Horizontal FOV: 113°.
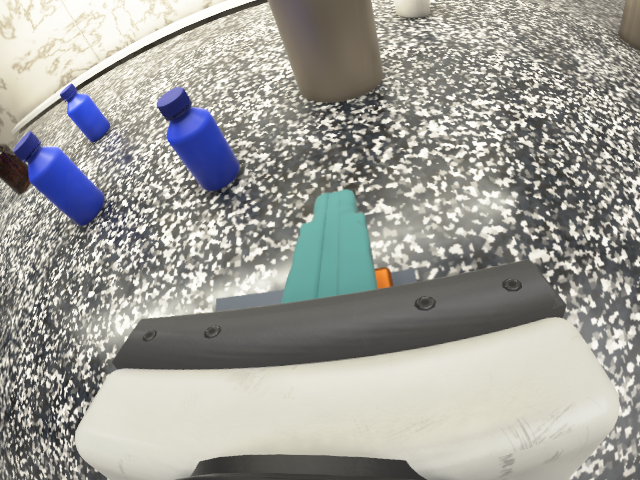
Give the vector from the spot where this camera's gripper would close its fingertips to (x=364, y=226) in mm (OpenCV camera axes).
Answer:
(8, 11, -53)

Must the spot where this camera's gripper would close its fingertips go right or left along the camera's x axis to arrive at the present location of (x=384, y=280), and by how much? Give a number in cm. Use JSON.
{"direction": "right", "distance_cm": 1.9}

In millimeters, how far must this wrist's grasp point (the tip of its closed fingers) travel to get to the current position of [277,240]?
58

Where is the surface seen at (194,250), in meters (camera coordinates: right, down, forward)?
(-0.096, 0.008, 0.238)

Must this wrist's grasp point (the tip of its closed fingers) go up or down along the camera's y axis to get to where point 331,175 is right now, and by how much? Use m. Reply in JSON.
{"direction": "up", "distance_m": 0.033}

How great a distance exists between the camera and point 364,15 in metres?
0.232

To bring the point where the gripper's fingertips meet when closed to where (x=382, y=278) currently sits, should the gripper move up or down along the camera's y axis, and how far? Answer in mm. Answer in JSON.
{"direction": "down", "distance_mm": 34}

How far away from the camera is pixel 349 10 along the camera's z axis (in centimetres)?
22.0

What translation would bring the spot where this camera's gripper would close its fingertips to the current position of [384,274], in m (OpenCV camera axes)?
(0.019, 0.032, -0.038)

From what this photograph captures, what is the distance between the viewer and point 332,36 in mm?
236

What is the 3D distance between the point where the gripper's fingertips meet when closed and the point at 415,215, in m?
0.058

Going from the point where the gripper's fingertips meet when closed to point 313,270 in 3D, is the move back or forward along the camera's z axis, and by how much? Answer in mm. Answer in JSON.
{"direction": "back", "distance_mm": 75}

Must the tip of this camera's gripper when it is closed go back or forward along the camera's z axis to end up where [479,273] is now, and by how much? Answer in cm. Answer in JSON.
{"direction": "back", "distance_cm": 11.4}

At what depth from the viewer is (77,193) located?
0.270 metres

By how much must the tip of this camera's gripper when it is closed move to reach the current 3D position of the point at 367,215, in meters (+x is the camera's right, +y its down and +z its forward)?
(0.021, 0.000, 0.033)

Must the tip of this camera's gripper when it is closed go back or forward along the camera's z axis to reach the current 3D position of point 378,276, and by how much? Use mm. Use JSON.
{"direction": "back", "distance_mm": 38}

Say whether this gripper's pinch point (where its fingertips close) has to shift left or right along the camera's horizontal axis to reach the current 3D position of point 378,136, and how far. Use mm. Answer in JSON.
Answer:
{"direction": "right", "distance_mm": 38}
